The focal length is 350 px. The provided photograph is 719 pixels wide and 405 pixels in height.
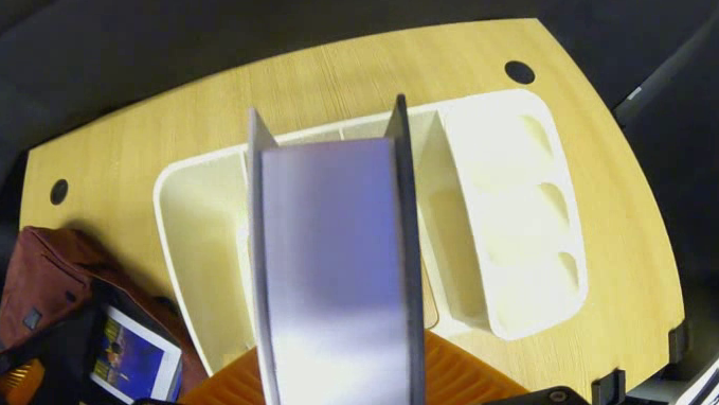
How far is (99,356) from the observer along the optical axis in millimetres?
307

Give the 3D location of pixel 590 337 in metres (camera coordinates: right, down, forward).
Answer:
(0.318, 0.213, 0.350)

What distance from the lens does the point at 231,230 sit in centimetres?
38.3

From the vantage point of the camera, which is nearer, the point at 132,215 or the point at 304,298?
the point at 304,298

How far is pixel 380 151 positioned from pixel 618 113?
125.9 centimetres

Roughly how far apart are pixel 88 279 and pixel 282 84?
421mm

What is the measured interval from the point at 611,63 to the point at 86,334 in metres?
1.181

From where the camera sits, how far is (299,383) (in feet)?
0.239

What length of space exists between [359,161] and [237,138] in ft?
1.346

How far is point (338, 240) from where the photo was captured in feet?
0.262

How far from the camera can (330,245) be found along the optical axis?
79 mm

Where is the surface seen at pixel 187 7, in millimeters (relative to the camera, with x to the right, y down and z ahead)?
(-188, -243, 282)

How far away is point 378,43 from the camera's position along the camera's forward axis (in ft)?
1.607

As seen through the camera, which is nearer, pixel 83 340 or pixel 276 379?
pixel 276 379

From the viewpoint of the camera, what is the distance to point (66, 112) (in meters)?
0.385

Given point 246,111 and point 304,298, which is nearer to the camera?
point 304,298

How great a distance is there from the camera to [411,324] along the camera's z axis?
0.258ft
